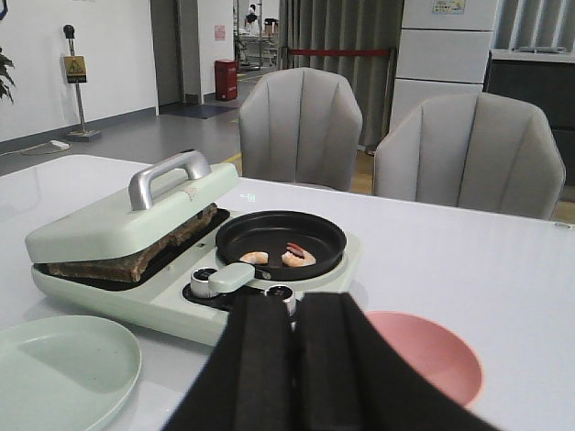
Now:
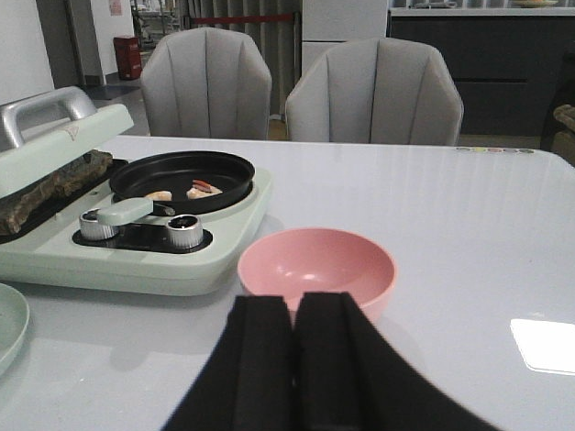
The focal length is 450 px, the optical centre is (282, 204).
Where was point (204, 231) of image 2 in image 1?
[297, 302]
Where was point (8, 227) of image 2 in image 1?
[131, 277]
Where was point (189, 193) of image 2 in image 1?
[284, 257]
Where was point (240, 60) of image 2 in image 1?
[334, 100]
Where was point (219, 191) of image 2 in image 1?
[311, 257]
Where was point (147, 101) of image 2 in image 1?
[243, 134]
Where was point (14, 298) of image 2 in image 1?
[129, 340]
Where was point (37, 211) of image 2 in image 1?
[153, 260]
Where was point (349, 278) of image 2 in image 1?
[435, 369]
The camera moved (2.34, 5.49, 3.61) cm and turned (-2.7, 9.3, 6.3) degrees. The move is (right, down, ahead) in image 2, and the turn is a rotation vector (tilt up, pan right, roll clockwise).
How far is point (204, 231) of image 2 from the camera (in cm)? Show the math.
Match in image 1: (297, 302)
Lens distortion: small
Corrected for the turn = (297, 302) rotated by (2.7, -9.3, -6.3) degrees = (233, 282)
Parallax in y = 282 − 231 = 51 px
Pixels from centre = 282 − 204 = 78 px
Depth = (focal length × move down − pixels from centre × move ahead) ÷ parallax = (450 × 5.49 − 78 × 3.61) ÷ 51 = (2470.5 − 281.58) ÷ 51 = 2188.92 ÷ 51 = 42.9 cm
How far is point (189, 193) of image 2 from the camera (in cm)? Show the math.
Match in image 1: (284, 257)
Lens distortion: small
Corrected for the turn = (284, 257) rotated by (2.7, -9.3, -6.3) degrees = (215, 240)
Parallax in y = 240 − 193 = 47 px
Pixels from centre = 240 − 204 = 36 px
Depth = (focal length × move down − pixels from centre × move ahead) ÷ parallax = (450 × 5.49 − 36 × 3.61) ÷ 47 = (2470.5 − 129.96) ÷ 47 = 2340.54 ÷ 47 = 49.8 cm
